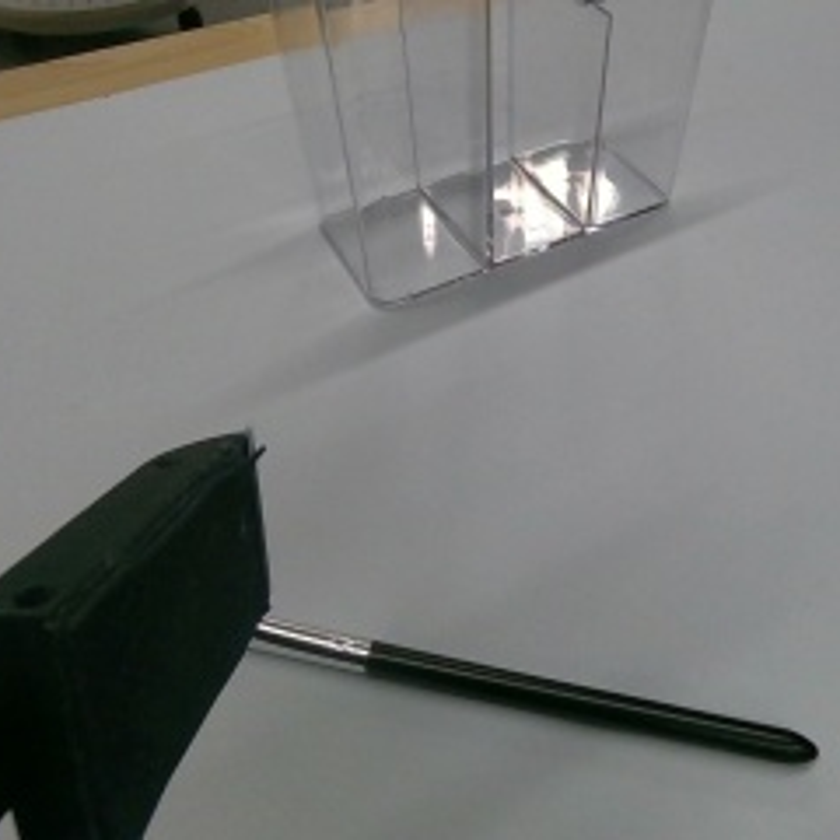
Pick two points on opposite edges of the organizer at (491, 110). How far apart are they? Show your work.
Real size ≈ 13.1 cm
Edges: (309, 154), (677, 154)
Size in pixels = 677 - 309 = 368 px
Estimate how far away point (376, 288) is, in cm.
25.0
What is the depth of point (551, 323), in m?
0.255
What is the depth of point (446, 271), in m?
0.260
